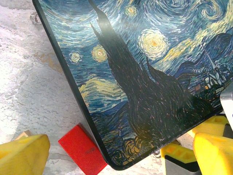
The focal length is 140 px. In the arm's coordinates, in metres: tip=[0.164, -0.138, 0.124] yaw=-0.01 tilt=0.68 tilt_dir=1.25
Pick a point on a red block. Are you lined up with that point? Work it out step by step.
Red block: pixel (82, 150)
Where the gripper would land if it went straight down: (110, 134)
Gap right in the image ≈ -0.023 m
Gap up in the image ≈ -0.024 m
Image right, in the arm's axes = (cos(yaw), sin(yaw)) = (cos(-0.01), sin(-0.01)) = (1.000, -0.010)
Image up, in the arm's axes = (-sin(yaw), cos(yaw)) = (0.010, 1.000)
Move = gap right · image right + gap up · image up = -0.023 · (1.000, -0.010) + (-0.024) · (0.010, 1.000) = (-0.023, -0.024) m
Target = tip + move = (0.164, -0.138) + (-0.023, -0.024) = (0.141, -0.162) m
Distance to move = √((-0.023)² + (-0.024)²) = 0.033 m
Lined up (within 0.02 m)? 0.033 ≥ 0.02, so no
